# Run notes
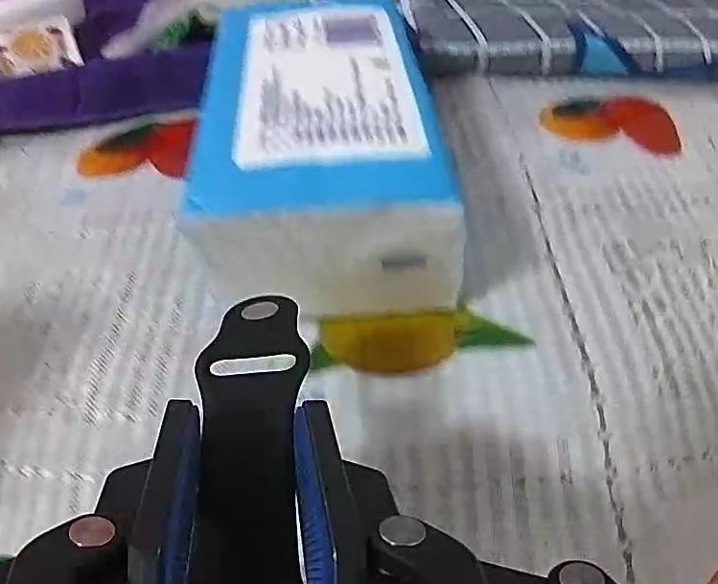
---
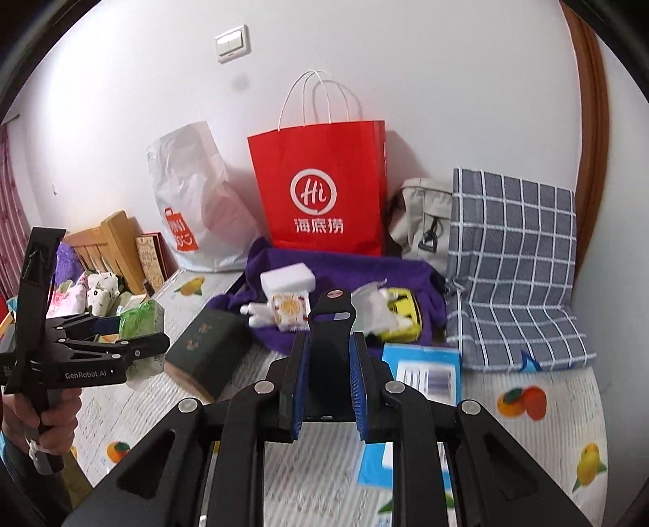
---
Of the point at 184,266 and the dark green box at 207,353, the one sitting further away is the point at 184,266.
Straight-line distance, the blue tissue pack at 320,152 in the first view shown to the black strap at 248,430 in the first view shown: ten centimetres.
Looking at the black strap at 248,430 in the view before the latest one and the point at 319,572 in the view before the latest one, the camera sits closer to the point at 319,572 in the view before the latest one.
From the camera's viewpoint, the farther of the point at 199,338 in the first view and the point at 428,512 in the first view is the point at 199,338 in the first view.
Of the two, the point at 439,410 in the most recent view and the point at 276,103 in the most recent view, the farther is the point at 276,103 in the most recent view.
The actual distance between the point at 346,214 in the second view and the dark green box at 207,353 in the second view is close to thirty-one centimetres.
